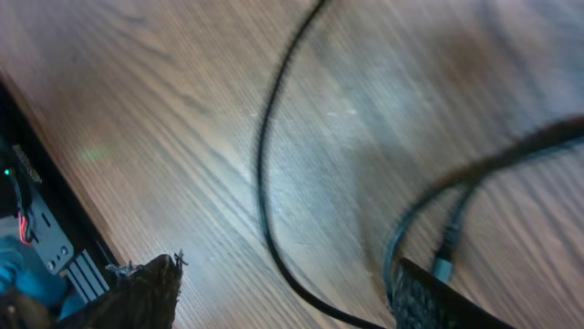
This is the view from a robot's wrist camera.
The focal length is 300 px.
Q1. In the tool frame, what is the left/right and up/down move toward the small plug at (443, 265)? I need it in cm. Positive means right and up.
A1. +8.3, -4.5

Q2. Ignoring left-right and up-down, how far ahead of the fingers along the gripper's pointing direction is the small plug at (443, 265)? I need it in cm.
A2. 5.0

